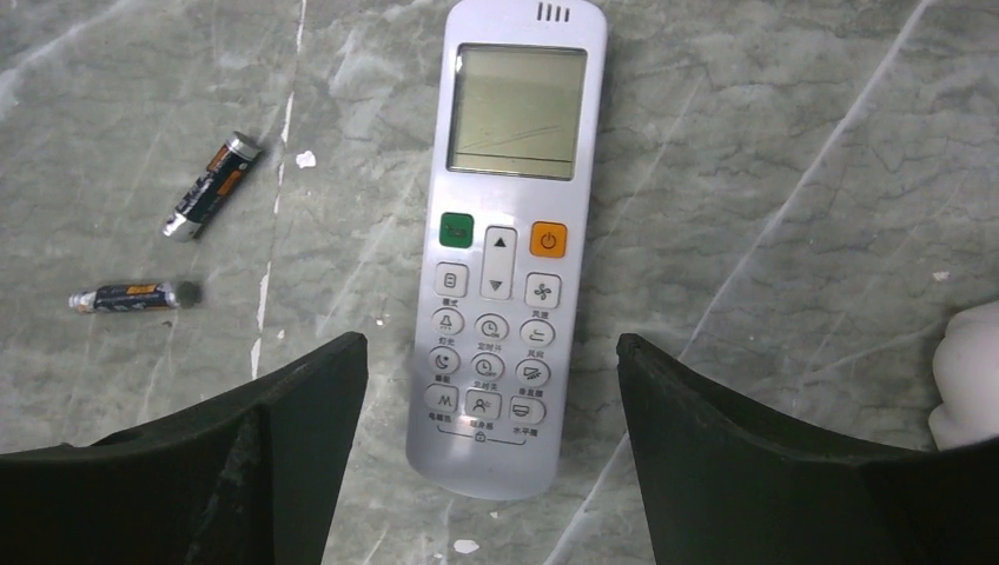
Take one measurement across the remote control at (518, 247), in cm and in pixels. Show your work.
Real size ≈ 4.5 cm
Endpoints: (426, 238), (582, 254)
Size in pixels = √((582 − 426)² + (254 − 238)²) = 157 px
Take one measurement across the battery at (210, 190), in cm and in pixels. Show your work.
Real size ≈ 4.3 cm
Endpoints: (174, 238), (250, 139)
Size in pixels = √((250 − 174)² + (238 − 139)²) = 125 px
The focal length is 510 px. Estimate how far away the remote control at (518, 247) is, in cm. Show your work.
Depth = focal length × real size ÷ size in pixels = 510 × 4.5 ÷ 157 = 14.6 cm
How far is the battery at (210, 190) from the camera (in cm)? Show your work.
Depth = focal length × real size ÷ size in pixels = 510 × 4.3 ÷ 125 = 17.5 cm
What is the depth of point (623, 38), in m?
0.157
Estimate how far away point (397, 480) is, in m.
0.175
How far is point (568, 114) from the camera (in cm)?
14.2
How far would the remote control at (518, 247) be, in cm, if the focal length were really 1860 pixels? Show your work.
Depth = focal length × real size ÷ size in pixels = 1860 × 4.5 ÷ 157 = 53.3 cm
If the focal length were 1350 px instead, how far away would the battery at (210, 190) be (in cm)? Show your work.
Depth = focal length × real size ÷ size in pixels = 1350 × 4.3 ÷ 125 = 46.4 cm
